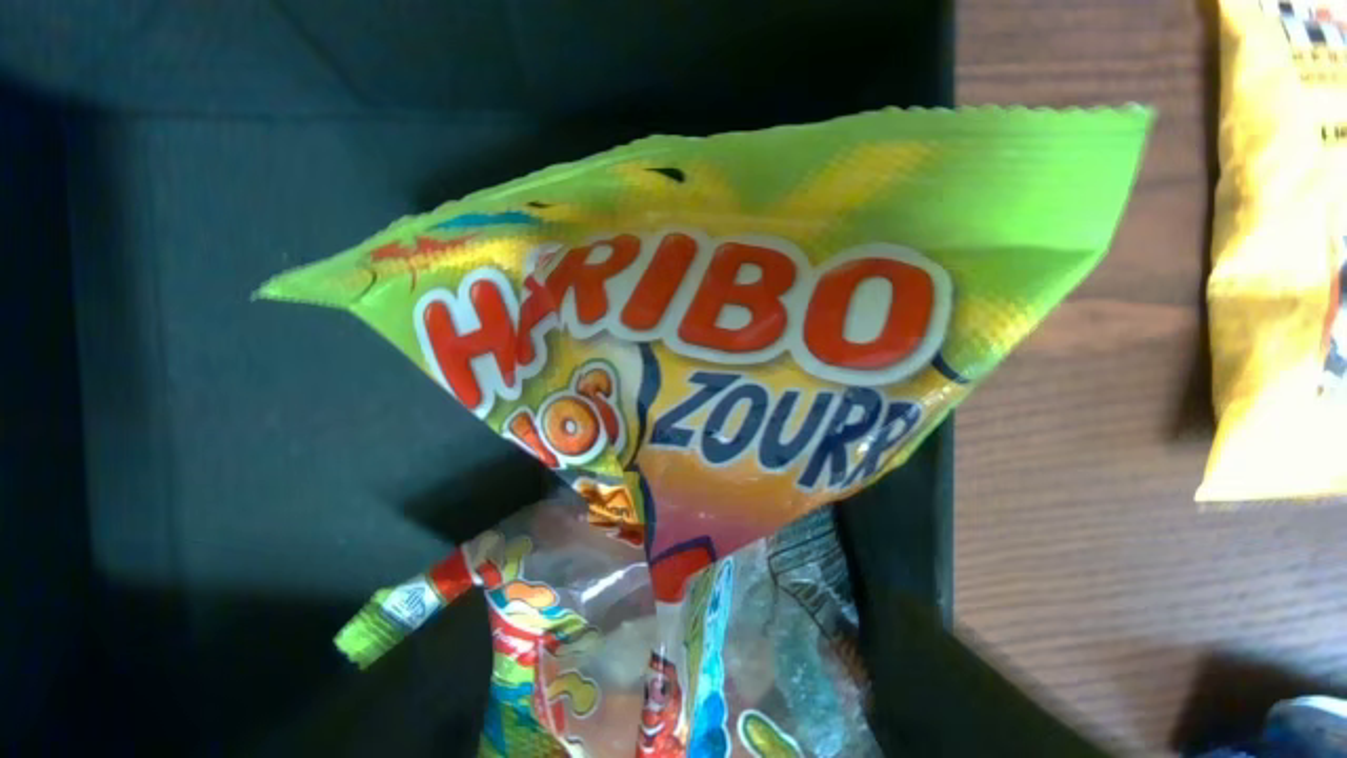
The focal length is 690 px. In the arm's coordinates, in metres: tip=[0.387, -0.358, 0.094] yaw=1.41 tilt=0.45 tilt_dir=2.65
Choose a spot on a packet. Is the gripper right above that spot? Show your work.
Packet: at (1278, 228)
Going straight down, the gripper lands at: (621, 488)
Offset right in the image ≈ 0.181 m
Offset up in the image ≈ 0.074 m
Image right, in the arm's axes = (cos(yaw), sin(yaw)) = (cos(1.41), sin(1.41)) = (0.160, 0.987)
Image up, in the arm's axes = (-sin(yaw), cos(yaw)) = (-0.987, 0.160)
Move = offset right * image right + offset up * image up = 0.181 * (0.160, 0.987) + 0.074 * (-0.987, 0.160) = (-0.044, 0.190) m
Target = tip + move = (0.387, -0.358) + (-0.044, 0.190) = (0.343, -0.168) m
Length of the move = sqrt((-0.044)^2 + 0.190^2) = 0.195 m
Lined up (within 0.02 m)? 0.195 >= 0.02, so no
